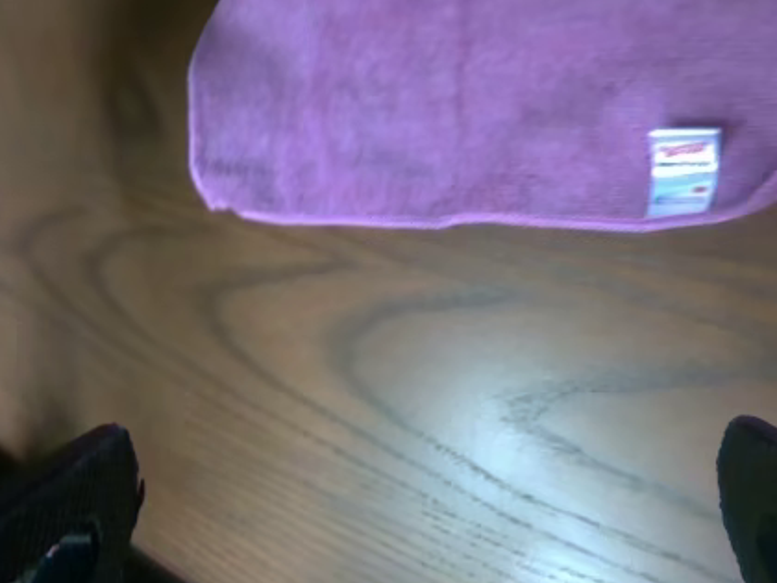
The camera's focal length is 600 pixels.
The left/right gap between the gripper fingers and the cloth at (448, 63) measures 1.3 centimetres right.
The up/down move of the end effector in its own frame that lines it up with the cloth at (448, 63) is 3.6 centimetres up.
